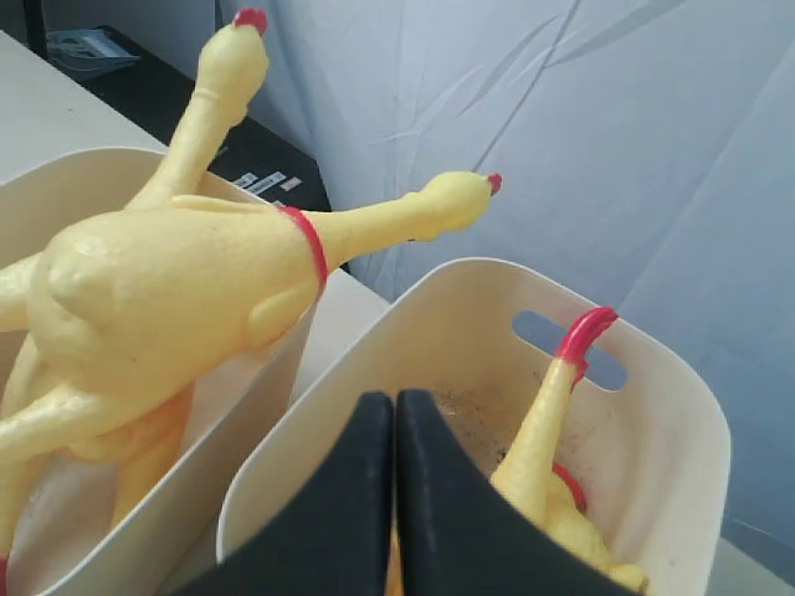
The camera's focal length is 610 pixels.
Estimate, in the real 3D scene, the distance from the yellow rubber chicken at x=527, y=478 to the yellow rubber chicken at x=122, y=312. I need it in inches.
7.3 inches.

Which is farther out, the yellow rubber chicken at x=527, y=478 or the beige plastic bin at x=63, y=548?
The beige plastic bin.

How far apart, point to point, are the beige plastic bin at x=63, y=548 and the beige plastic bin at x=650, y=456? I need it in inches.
12.8 inches.

